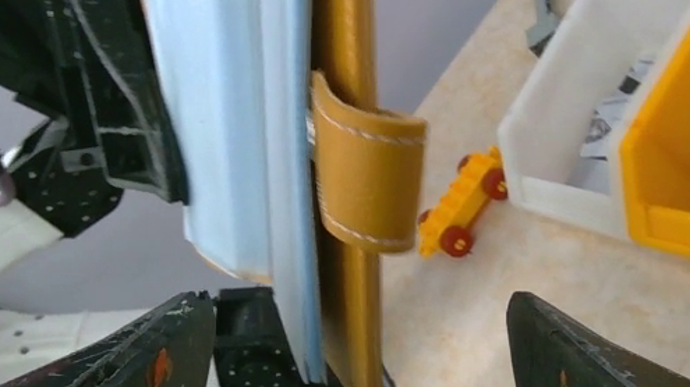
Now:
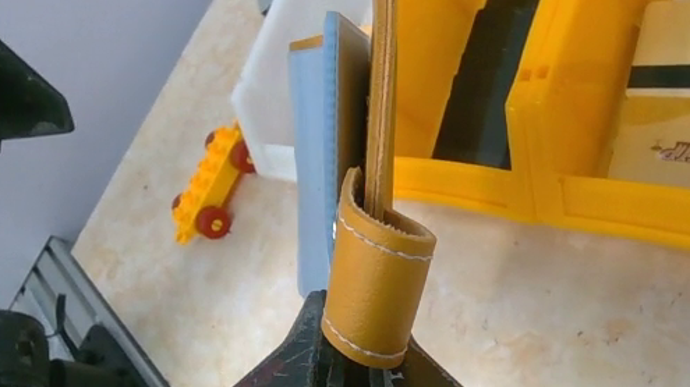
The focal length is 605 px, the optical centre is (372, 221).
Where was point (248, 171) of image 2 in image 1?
[497, 198]
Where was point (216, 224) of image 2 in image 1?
[460, 244]
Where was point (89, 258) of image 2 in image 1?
hidden
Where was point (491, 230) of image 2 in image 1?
out of view
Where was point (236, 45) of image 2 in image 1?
[495, 75]
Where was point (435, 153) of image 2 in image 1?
out of view
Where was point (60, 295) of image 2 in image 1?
hidden
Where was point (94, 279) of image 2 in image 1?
hidden
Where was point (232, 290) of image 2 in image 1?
[466, 308]
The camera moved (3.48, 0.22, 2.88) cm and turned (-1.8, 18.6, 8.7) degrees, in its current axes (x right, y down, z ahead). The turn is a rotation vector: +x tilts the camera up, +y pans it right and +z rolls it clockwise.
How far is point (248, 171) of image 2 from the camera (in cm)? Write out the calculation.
In image 1: (497, 198)
Lens distortion: small
Corrected for the turn = (497, 198) rotated by (1.8, -18.6, -8.7) degrees = (293, 176)
Shift in x = 293 - 248 = 45 px
Pixels from centre = 293 - 372 = -79 px
Depth = (focal length * move right - pixels from centre * move ahead) / shift = (605 * 3.48 - (-79) * 2.88) / 45 = (2105.4 - (-227.52)) / 45 = 2332.92 / 45 = 51.8 cm
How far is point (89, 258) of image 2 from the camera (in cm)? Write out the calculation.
In image 1: hidden, so can't triangulate
Depth: about 65.9 cm
